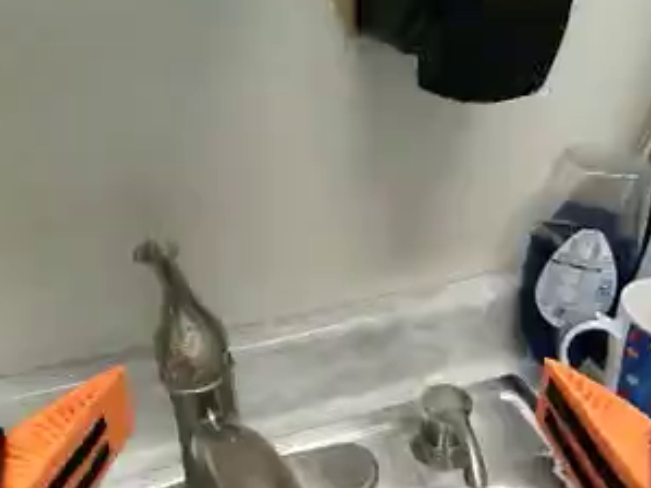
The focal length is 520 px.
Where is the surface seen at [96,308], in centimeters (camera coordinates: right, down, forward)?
(-18.2, 5.1, 41.4)

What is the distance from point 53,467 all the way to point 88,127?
10.46 inches

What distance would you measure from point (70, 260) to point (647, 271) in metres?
0.50

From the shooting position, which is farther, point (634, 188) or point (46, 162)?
point (634, 188)

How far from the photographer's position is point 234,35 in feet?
1.13

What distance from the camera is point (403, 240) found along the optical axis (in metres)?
0.48

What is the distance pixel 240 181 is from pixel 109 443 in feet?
0.84

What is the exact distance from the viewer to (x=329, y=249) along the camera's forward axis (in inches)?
17.97

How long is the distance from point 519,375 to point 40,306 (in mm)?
454

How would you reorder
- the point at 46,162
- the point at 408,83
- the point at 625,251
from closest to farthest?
1. the point at 46,162
2. the point at 408,83
3. the point at 625,251

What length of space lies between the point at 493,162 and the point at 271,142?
20.1 centimetres

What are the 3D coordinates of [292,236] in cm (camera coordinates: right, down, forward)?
(-2.7, -0.6, 43.8)

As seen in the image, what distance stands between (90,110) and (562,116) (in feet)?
1.24

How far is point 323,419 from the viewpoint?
0.50 metres

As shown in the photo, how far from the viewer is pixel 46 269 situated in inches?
15.15

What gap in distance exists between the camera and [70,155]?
13.76 inches

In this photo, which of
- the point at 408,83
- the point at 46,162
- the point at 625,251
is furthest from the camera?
the point at 625,251

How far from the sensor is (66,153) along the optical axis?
0.35m

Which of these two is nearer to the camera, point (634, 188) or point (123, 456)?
point (634, 188)

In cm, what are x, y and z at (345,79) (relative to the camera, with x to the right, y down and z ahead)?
(1.5, -12.0, 38.3)

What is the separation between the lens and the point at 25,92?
0.32 metres

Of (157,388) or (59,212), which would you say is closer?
(59,212)

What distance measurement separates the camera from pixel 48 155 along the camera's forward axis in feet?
1.13
